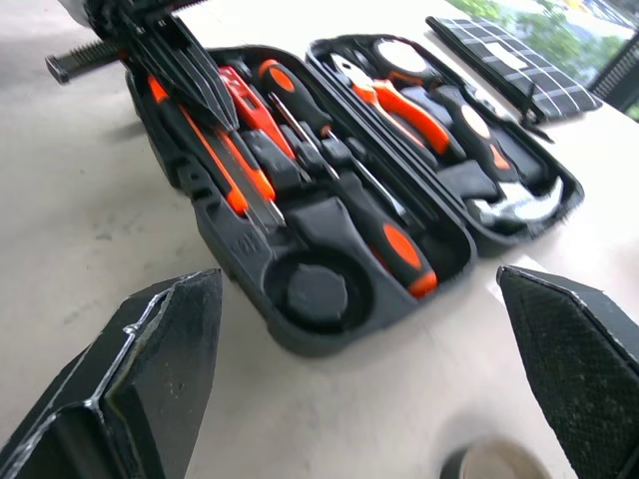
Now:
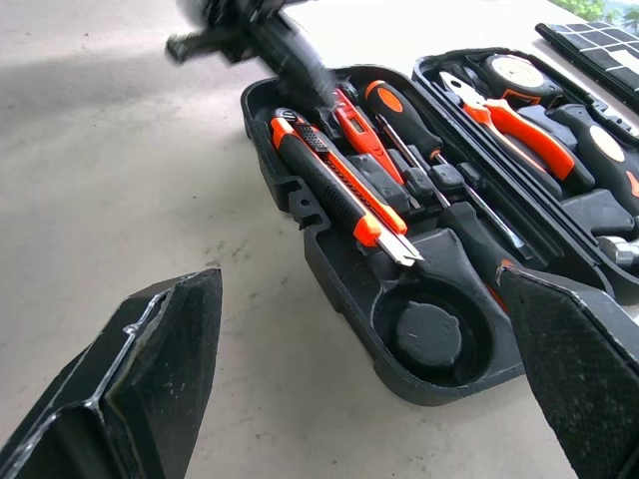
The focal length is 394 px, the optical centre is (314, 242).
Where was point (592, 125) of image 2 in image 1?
[463, 104]
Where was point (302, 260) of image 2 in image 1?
[195, 232]
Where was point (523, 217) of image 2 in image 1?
[403, 185]
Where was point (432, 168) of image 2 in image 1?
[322, 143]
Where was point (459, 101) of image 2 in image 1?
[349, 82]
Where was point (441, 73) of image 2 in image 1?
[333, 55]
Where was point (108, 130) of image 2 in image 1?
out of view
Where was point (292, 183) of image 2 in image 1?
[181, 158]
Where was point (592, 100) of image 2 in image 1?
[464, 83]
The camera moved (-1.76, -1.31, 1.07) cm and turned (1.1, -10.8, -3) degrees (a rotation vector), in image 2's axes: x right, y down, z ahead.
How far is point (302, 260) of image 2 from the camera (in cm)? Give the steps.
Same point in image 1: (195, 232)
Lens distortion: small
Corrected for the turn = (195, 232) rotated by (-1.1, 10.8, 3) degrees = (273, 236)
Parallax in x = 273 - 302 = -29 px
Pixels from centre = 273 - 314 = -41 px
Depth = (focal length · move right - pixels from centre · move ahead) / parallax = (394 · (-1.76) - (-41) · 1.07) / (-29) = (-693.44 - (-43.87)) / (-29) = -649.57 / (-29) = 22.4 cm
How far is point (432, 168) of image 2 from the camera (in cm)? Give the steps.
Same point in image 1: (322, 143)
Lens distortion: small
Corrected for the turn = (322, 143) rotated by (-1.1, 10.8, 3) degrees = (402, 151)
Parallax in x = 402 - 432 = -30 px
Pixels from centre = 402 - 314 = 88 px
Depth = (focal length · move right - pixels from centre · move ahead) / parallax = (394 · (-1.76) - 88 · 1.07) / (-30) = (-693.44 - 94.16) / (-30) = -787.6 / (-30) = 26.3 cm
